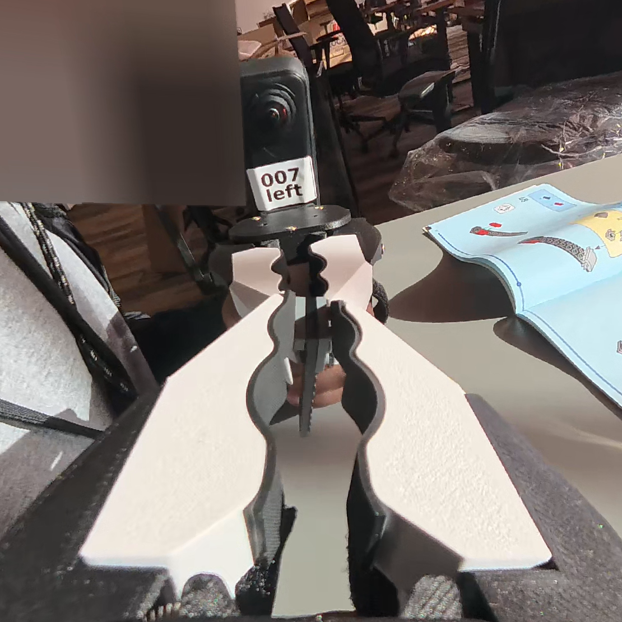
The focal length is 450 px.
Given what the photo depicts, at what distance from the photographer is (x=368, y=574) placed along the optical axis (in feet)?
0.679

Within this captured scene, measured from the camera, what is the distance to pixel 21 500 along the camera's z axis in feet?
0.594

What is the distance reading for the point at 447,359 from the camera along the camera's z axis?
1.023 feet

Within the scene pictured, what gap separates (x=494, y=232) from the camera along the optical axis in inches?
16.79

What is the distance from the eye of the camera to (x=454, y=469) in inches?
2.98

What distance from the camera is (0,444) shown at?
7.17 inches

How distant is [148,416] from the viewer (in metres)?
0.087

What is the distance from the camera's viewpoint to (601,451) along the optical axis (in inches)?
8.72

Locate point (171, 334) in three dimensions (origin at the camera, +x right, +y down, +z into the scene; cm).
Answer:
(-11.0, 2.2, 36.2)

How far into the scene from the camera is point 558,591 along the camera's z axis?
57 millimetres

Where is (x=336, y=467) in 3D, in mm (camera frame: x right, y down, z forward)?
(16, 98, 267)

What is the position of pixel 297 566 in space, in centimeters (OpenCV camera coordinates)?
(-0.6, 13.4, 22.3)
